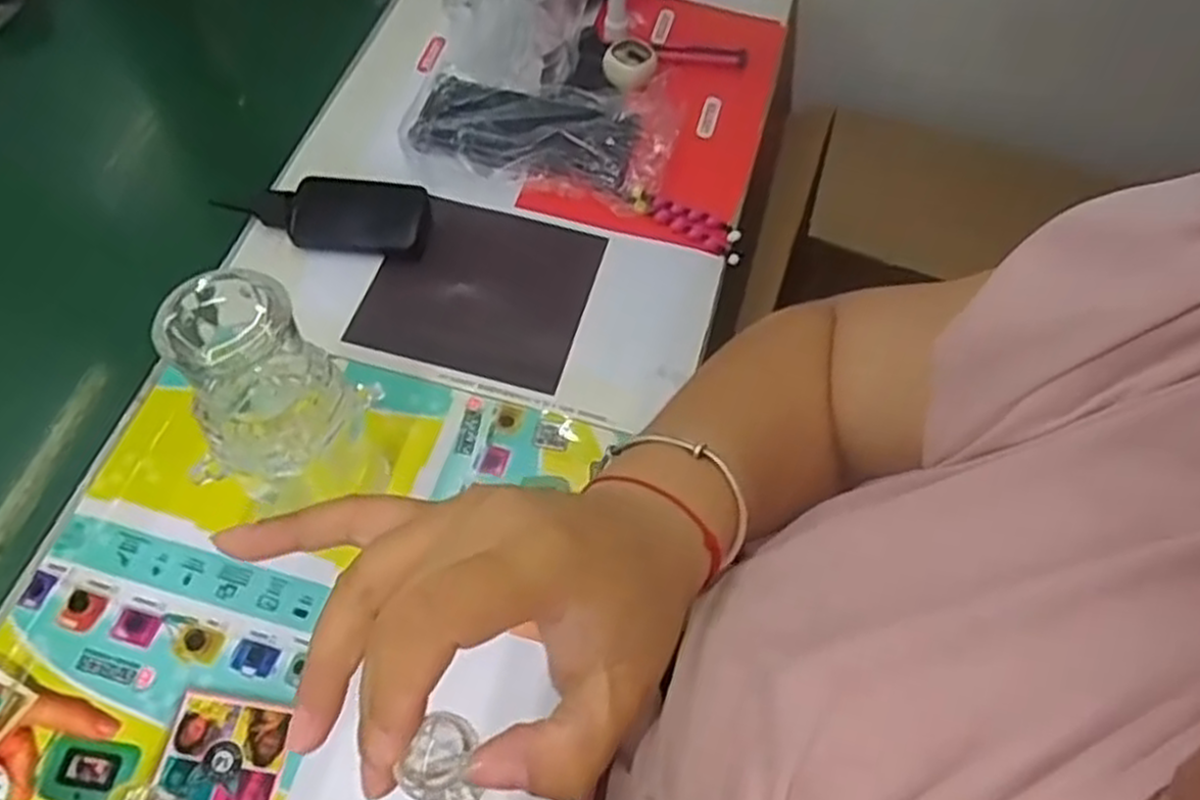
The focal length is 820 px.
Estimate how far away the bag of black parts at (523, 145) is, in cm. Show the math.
Edge pixels: (405, 130), (672, 145)
True size ≈ 20.1 cm
Apparent size = √((672 - 405)² + (145 - 130)²) = 267 px
Depth = focal length · true size / apparent size = 820 · 20.1 / 267 = 61.7 cm
